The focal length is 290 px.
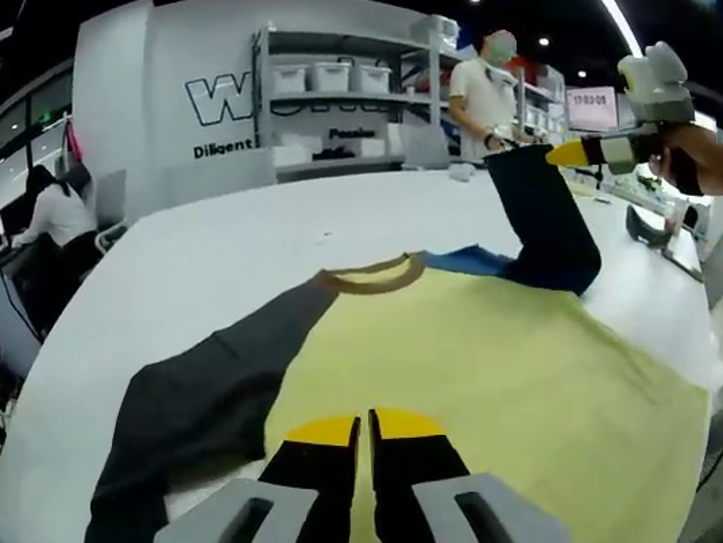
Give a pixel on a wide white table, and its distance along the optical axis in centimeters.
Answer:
(242, 250), 42.4 centimeters

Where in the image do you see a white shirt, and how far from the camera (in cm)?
(484, 88), 122.0 cm

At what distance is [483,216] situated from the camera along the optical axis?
0.57 meters

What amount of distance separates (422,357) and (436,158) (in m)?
2.31

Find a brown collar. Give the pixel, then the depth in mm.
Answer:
(370, 277), 327 mm

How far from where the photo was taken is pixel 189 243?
1.530 feet

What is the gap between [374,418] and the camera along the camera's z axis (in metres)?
0.10

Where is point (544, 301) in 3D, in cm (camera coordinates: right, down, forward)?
(20.3, 3.2, 27.1)

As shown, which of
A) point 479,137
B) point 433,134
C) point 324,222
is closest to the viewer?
point 324,222

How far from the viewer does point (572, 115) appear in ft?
5.26

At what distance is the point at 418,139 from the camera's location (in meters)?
2.20

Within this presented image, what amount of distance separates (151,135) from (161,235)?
6.765 ft

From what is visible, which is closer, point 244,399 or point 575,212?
point 244,399

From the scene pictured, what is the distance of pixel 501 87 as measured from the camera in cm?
120.7

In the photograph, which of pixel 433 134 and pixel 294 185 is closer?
pixel 294 185

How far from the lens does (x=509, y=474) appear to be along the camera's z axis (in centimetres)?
11.9

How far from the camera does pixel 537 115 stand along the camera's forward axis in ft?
10.14

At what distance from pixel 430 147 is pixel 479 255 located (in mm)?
2160

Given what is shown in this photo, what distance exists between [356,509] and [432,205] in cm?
61.9

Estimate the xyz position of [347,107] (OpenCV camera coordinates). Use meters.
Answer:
(-0.135, -1.657, 2.559)
